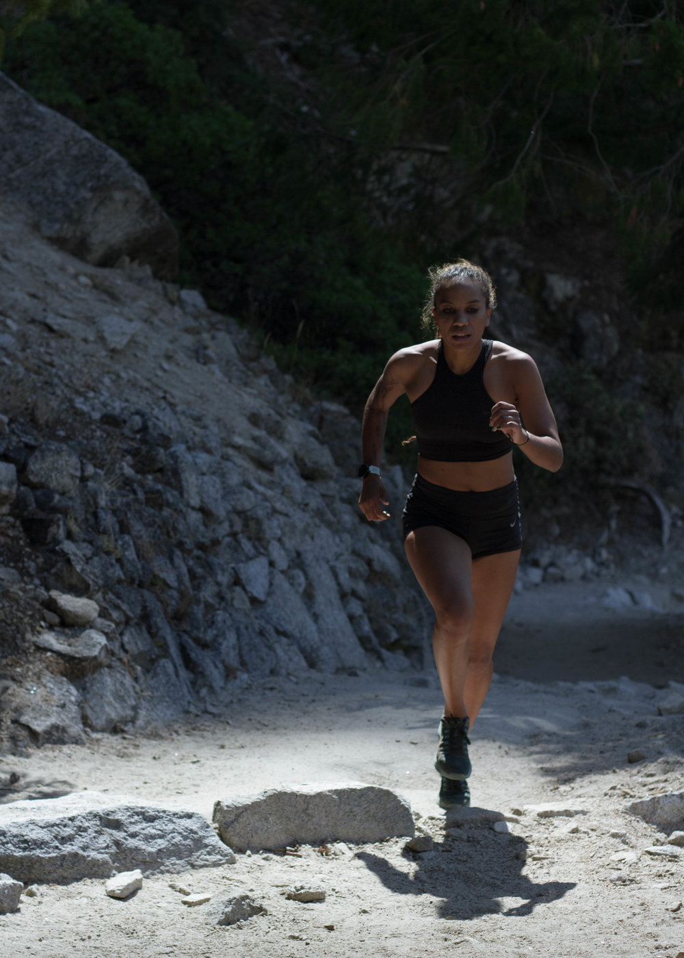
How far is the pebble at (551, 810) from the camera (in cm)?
639.5
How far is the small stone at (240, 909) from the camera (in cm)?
464.5
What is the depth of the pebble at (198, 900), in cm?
479.7
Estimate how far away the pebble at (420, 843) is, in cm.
572.3
